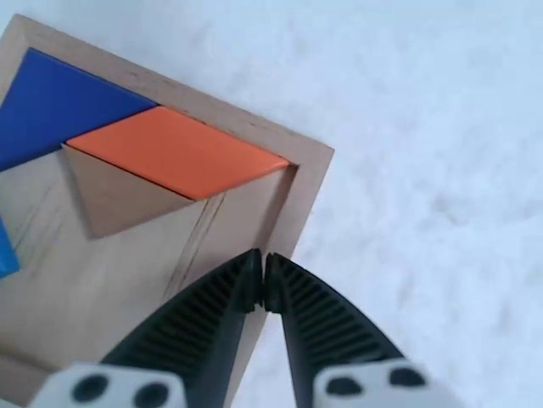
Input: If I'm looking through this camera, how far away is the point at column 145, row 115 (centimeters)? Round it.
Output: Depth: 13 centimeters.
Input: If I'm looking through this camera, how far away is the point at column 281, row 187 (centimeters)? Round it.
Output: Depth: 13 centimeters.
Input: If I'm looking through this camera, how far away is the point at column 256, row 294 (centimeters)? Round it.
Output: Depth: 12 centimeters.
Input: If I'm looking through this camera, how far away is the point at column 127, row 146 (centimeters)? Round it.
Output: Depth: 13 centimeters.
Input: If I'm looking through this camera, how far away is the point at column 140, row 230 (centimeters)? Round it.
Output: Depth: 13 centimeters.
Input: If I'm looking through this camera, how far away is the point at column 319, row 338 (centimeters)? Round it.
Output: Depth: 9 centimeters.
